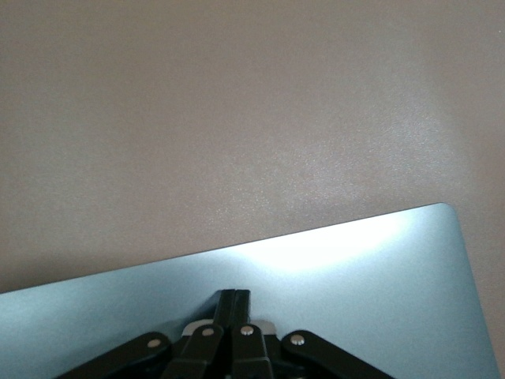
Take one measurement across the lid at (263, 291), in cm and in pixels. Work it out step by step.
Real size ≈ 26.0 cm
Edge pixels: (19, 291), (476, 291)
Size in pixels = 476 − 19 = 457 px
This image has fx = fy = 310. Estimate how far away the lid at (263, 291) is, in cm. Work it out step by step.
Depth = focal length × real size ÷ size in pixels = 310 × 26.0 ÷ 457 = 17.6 cm
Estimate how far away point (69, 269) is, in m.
0.160
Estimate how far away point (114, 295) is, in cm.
15.9
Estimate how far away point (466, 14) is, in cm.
22.3
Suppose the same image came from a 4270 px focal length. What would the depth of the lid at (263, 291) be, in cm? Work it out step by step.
Depth = focal length × real size ÷ size in pixels = 4270 × 26.0 ÷ 457 = 242.9 cm
